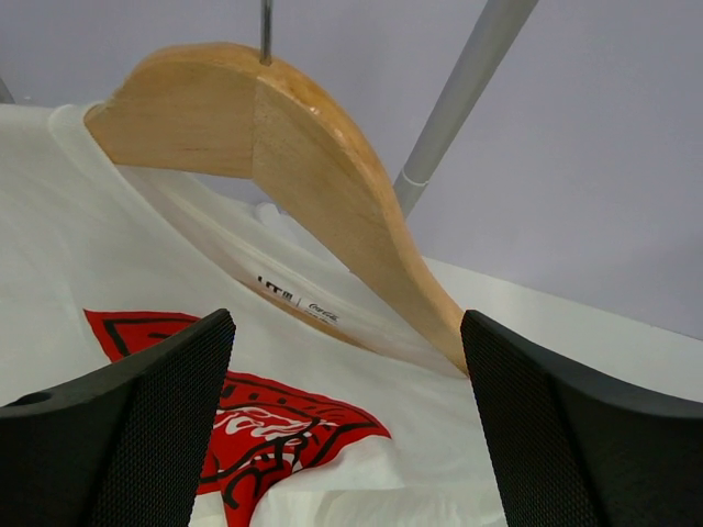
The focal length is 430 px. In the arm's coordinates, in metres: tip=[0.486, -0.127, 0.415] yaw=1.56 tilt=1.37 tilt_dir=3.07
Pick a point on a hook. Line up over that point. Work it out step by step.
Hook: at (267, 55)
Spot straight below the gripper: (270, 426)
Gap right in the picture ≈ -0.039 m
Gap up in the picture ≈ 0.049 m
Picture right, in the arm's axes = (cos(yaw), sin(yaw)) = (cos(1.56), sin(1.56)) = (0.011, 1.000)
Picture up, in the arm's axes = (-sin(yaw), cos(yaw)) = (-1.000, 0.011)
Move = gap right × picture right + gap up × picture up = -0.039 × (0.011, 1.000) + 0.049 × (-1.000, 0.011) = (-0.049, -0.038) m
New position = tip + move = (0.486, -0.127) + (-0.049, -0.038) = (0.437, -0.165) m
Distance to move = √((-0.049)² + (-0.038)²) = 0.062 m
Already lined up (within 0.02 m)? 0.062 ≥ 0.02, so no
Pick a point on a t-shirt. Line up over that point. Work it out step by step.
T-shirt: at (337, 434)
Spot straight below the gripper: (270, 426)
Gap right in the picture ≈ 0.057 m
Gap up in the picture ≈ -0.005 m
Picture right, in the arm's axes = (cos(yaw), sin(yaw)) = (cos(1.56), sin(1.56)) = (0.011, 1.000)
Picture up, in the arm's axes = (-sin(yaw), cos(yaw)) = (-1.000, 0.011)
Move = gap right × picture right + gap up × picture up = 0.057 × (0.011, 1.000) + (-0.005) × (-1.000, 0.011) = (0.006, 0.057) m
New position = tip + move = (0.486, -0.127) + (0.006, 0.057) = (0.492, -0.070) m
Distance to move = √(0.006² + 0.057²) = 0.057 m
Already lined up (within 0.02 m)? 0.057 ≥ 0.02, so no
